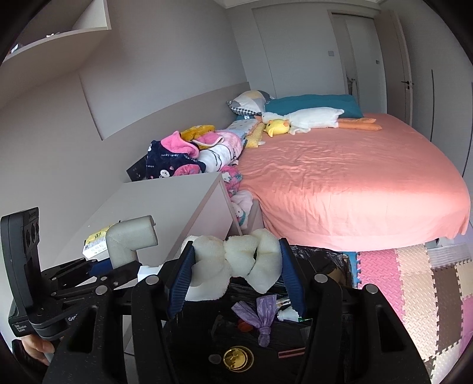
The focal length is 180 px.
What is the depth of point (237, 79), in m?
2.071
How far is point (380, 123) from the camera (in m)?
1.212
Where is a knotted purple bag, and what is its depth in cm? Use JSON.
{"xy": [264, 314], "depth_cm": 40.7}
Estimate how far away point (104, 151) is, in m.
0.592
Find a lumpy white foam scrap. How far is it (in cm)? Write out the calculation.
Pixel: (236, 265)
Edges: (224, 256), (254, 256)
Span in pixels = 254 - 224 = 30 px
Actual span ≈ 1.8 cm
Depth = focal length * actual span / span in pixels = 180 * 1.8 / 30 = 10.8 cm
